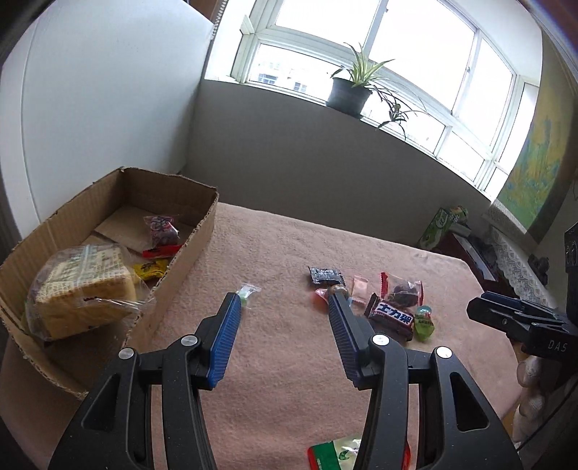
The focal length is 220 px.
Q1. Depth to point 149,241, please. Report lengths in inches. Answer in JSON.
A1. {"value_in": 9.3}

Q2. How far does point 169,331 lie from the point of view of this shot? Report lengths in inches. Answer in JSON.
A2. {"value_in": 6.6}

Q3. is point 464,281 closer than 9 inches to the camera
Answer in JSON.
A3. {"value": false}

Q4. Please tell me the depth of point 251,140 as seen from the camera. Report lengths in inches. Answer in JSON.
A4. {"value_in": 27.1}

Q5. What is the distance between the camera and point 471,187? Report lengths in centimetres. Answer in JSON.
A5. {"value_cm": 79.5}

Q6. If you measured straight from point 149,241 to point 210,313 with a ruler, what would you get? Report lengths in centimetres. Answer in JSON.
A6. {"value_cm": 12.2}

